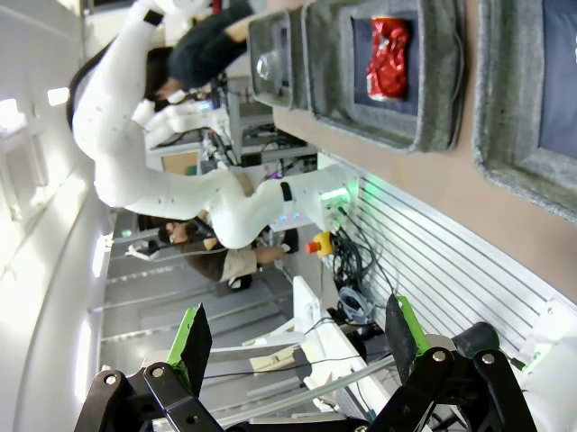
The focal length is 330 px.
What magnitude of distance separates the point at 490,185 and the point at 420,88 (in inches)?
5.62

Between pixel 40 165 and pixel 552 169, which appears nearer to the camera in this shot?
pixel 552 169

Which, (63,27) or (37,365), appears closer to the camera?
(37,365)

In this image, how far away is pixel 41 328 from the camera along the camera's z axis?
2079 millimetres

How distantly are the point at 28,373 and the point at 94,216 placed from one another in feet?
10.811

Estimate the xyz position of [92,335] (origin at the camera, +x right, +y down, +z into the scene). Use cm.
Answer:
(-216.2, 124.0, 306.8)

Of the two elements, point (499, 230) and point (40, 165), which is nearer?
point (499, 230)

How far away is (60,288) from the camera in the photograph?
8.880 ft

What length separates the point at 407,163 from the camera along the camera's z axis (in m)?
0.480

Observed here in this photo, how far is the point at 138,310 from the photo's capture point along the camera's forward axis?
12.879 ft

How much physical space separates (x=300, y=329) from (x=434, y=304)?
0.658 metres

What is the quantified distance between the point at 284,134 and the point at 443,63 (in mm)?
2388

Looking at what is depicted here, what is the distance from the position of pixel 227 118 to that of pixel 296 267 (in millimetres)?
2208

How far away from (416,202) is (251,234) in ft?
1.368

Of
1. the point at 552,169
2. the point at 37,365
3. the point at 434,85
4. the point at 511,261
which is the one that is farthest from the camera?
the point at 37,365

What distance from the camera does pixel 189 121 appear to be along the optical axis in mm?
2183

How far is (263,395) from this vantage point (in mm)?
3048

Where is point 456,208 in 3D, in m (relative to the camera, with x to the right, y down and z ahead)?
(0.227, -0.020, 0.404)

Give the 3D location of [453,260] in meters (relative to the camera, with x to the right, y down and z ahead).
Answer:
(0.335, 0.075, 0.606)

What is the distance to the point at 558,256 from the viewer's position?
0.862ft

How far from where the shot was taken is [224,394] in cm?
300.4

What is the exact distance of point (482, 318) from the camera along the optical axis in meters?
0.544

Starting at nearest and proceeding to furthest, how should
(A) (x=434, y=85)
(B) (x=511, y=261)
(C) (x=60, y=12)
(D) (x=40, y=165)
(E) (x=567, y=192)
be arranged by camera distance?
(E) (x=567, y=192)
(A) (x=434, y=85)
(B) (x=511, y=261)
(D) (x=40, y=165)
(C) (x=60, y=12)
